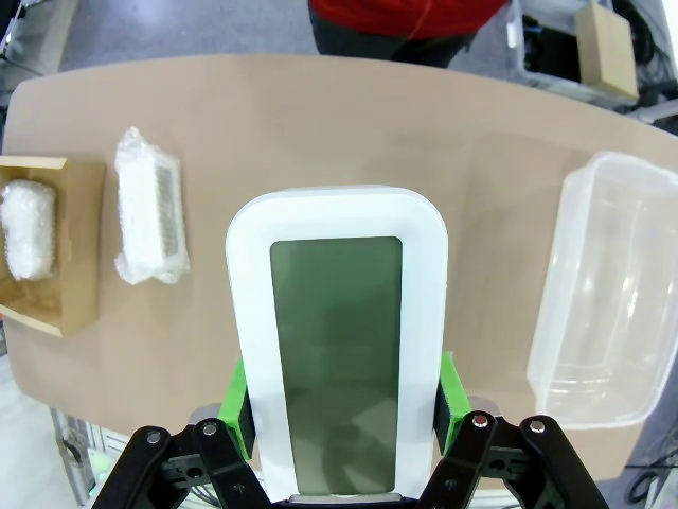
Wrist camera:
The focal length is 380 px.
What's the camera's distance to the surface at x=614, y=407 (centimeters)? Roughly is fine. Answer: Estimated at 41 cm.
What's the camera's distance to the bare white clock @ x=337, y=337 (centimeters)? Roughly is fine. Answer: Estimated at 11 cm.
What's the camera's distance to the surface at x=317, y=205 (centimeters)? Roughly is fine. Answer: Estimated at 10 cm.
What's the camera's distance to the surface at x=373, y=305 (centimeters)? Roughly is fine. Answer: Estimated at 11 cm.
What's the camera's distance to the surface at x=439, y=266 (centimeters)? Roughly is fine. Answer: Estimated at 11 cm.
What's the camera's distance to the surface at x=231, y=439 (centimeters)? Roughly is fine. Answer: Estimated at 10 cm.
